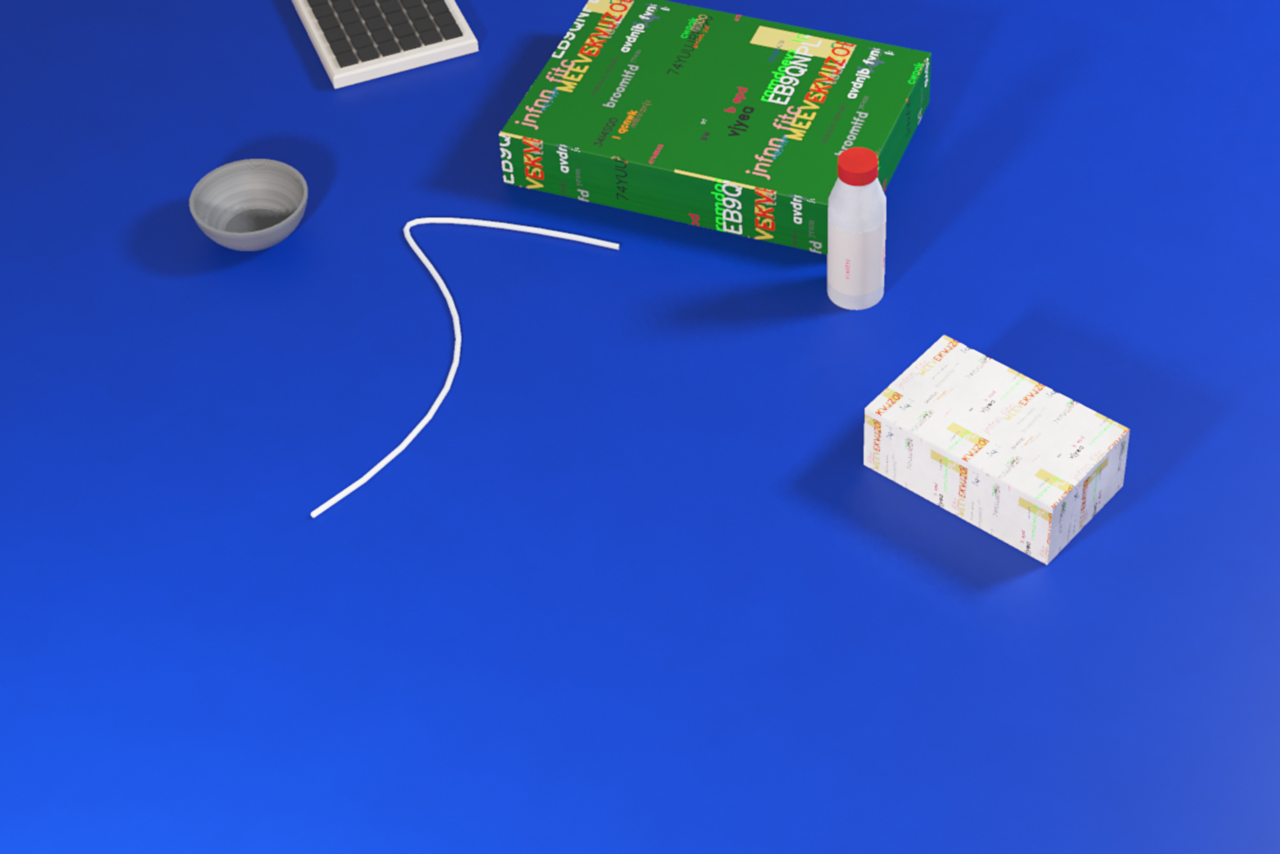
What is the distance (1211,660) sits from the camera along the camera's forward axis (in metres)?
1.75

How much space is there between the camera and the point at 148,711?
175.8 centimetres

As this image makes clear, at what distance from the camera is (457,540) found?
185.6 centimetres

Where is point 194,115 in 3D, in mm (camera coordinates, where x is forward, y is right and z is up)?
(2217, -380, 266)

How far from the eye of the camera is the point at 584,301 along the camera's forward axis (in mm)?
2029

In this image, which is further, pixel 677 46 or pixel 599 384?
pixel 677 46

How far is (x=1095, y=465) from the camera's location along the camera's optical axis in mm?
1801

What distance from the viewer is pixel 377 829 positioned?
168.0cm

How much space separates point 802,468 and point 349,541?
33.2cm

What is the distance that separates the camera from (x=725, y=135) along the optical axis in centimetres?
208.2

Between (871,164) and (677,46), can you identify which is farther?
(677,46)

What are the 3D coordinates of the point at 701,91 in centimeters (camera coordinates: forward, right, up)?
(212.4, 5.0, 27.4)

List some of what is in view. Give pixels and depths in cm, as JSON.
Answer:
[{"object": "box", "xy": [712, 117], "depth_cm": 209.9}]

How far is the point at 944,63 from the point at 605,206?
336 millimetres

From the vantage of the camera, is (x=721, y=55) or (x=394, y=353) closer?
(x=394, y=353)

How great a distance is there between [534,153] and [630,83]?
106mm

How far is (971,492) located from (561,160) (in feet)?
1.56

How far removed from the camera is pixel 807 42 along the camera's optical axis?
2164 mm
